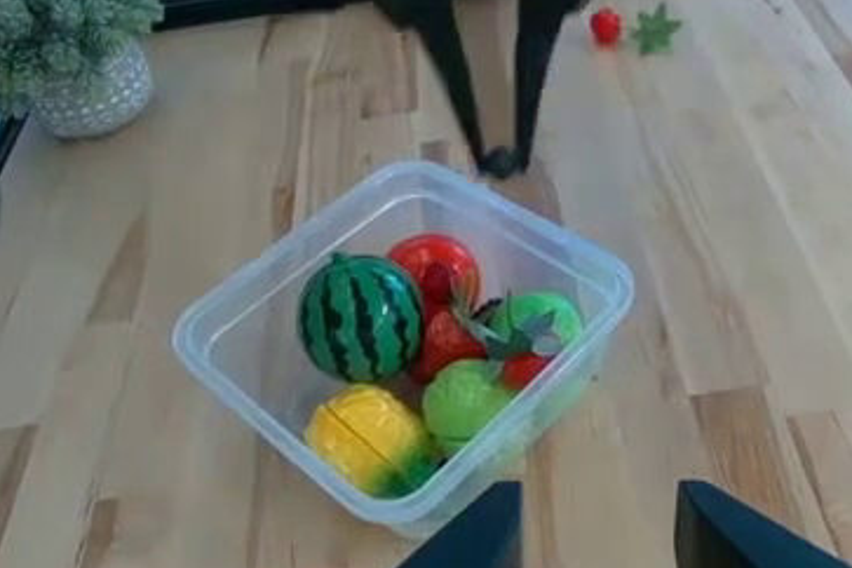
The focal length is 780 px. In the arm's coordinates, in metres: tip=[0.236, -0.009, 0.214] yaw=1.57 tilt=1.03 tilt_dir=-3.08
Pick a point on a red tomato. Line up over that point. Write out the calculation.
Red tomato: pixel (433, 254)
Where the gripper would land: below the picture
Offset right in the picture ≈ -0.083 m
Offset up in the picture ≈ 0.246 m
Picture right, in the arm's axes = (cos(yaw), sin(yaw)) = (cos(1.57), sin(1.57)) = (0.001, 1.000)
Picture up, in the arm's axes = (-sin(yaw), cos(yaw)) = (-1.000, 0.001)
Move = offset right × picture right + offset up × picture up = -0.083 × (0.001, 1.000) + 0.246 × (-1.000, 0.001) = (-0.246, -0.083) m
New position = tip + move = (0.236, -0.009) + (-0.246, -0.083) = (-0.010, -0.092) m
Length of the move = √((-0.246)² + (-0.083)²) = 0.260 m
Lined up already (within 0.02 m)? 0.260 ≥ 0.02, so no
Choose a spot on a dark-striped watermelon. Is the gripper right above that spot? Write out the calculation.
Dark-striped watermelon: pixel (360, 299)
Where the gripper would land: below the picture
Offset right in the picture ≈ -0.113 m
Offset up in the picture ≈ 0.207 m
Picture right, in the arm's axes = (cos(yaw), sin(yaw)) = (cos(1.57), sin(1.57)) = (0.001, 1.000)
Picture up, in the arm's axes = (-sin(yaw), cos(yaw)) = (-1.000, 0.001)
Move = offset right × picture right + offset up × picture up = -0.113 × (0.001, 1.000) + 0.207 × (-1.000, 0.001) = (-0.207, -0.113) m
New position = tip + move = (0.236, -0.009) + (-0.207, -0.113) = (0.029, -0.122) m
Length of the move = √((-0.207)² + (-0.113)²) = 0.236 m
Lined up (within 0.02 m)? 0.236 ≥ 0.02, so no
